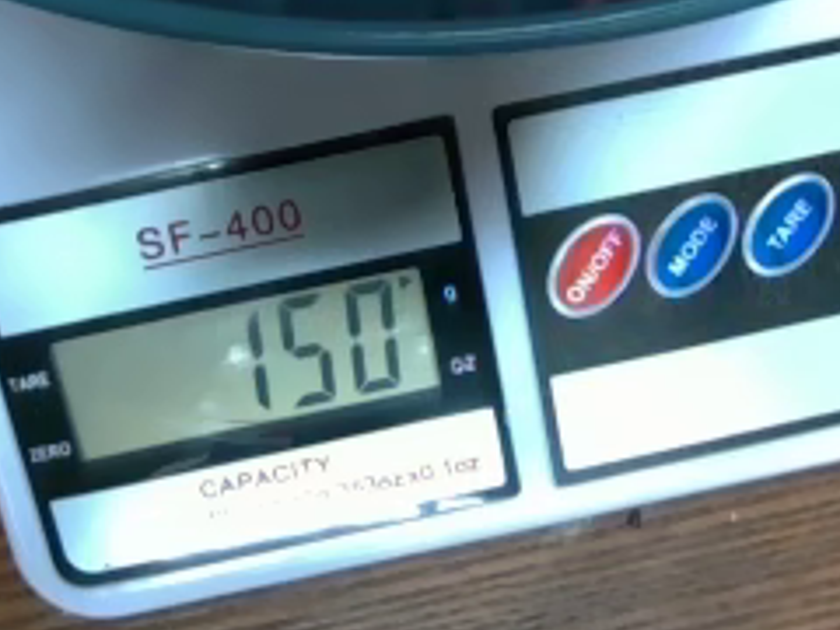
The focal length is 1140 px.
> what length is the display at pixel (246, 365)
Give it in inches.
2.0 inches.
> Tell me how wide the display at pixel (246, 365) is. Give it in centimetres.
1.8 centimetres.
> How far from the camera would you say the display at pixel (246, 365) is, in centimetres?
16.1 centimetres.
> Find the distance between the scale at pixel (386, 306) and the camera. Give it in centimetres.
16.0 centimetres.
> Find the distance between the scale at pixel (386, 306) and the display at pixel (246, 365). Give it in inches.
0.8 inches.
